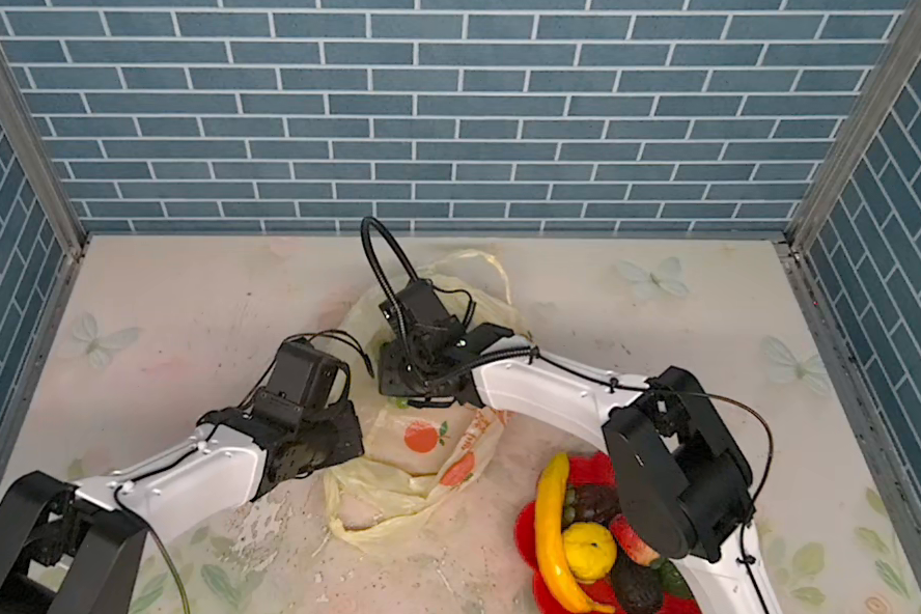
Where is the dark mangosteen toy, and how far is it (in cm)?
(584, 503), 89.0 cm
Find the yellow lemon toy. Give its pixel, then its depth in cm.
(590, 550), 84.4 cm
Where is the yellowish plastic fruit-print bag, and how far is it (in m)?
(415, 462), 0.982 m
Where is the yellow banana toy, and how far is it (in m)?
(550, 497), 0.872 m
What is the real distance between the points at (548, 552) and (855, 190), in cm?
74.6
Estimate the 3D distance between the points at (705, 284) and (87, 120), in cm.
96.4
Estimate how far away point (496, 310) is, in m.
1.021
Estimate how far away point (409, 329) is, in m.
0.817
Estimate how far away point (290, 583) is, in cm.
88.1
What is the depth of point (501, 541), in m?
0.908
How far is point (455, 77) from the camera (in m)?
1.044
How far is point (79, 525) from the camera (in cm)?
49.7
